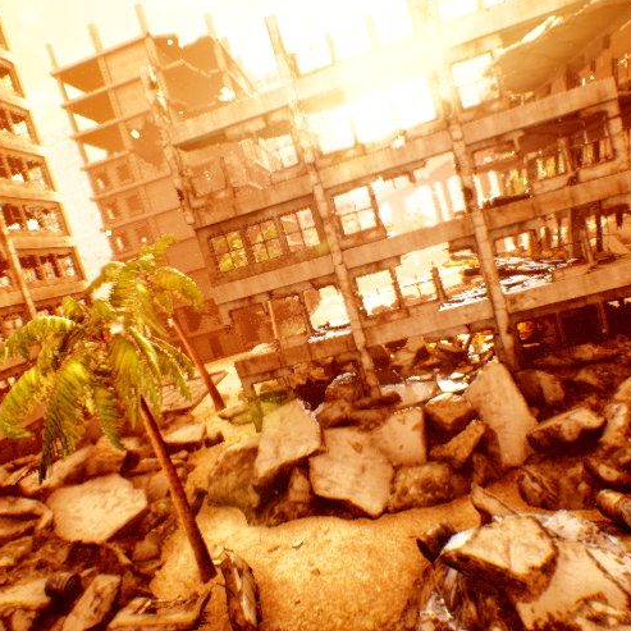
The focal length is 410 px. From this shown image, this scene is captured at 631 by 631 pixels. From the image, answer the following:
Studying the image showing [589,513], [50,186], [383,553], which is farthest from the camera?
[50,186]

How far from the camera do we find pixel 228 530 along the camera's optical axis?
44.1ft

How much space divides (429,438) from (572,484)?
399 cm

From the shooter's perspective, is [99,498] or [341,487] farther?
[99,498]

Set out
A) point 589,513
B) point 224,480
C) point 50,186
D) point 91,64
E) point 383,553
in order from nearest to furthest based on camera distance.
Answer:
point 589,513
point 383,553
point 224,480
point 50,186
point 91,64

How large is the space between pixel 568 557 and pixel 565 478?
338cm

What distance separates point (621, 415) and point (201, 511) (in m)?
13.6

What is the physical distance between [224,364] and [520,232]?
2938 centimetres

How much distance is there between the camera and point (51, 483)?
53.9 feet

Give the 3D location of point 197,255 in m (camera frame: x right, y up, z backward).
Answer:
(-11.51, 6.02, -39.37)

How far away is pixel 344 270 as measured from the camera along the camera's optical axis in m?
14.8

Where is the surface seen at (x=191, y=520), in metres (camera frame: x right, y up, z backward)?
(-3.35, -5.43, -11.46)

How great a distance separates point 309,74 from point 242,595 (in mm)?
15228

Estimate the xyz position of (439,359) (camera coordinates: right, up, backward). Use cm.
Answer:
(575, -192, -1937)

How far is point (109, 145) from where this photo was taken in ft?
138

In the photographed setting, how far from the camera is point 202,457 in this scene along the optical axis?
59.8 feet

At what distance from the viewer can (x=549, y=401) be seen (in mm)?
13117

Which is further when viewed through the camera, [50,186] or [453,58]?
[50,186]

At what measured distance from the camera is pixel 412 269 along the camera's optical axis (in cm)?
7530

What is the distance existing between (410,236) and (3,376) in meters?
20.2

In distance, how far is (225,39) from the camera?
4395cm

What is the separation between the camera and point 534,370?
13.3m
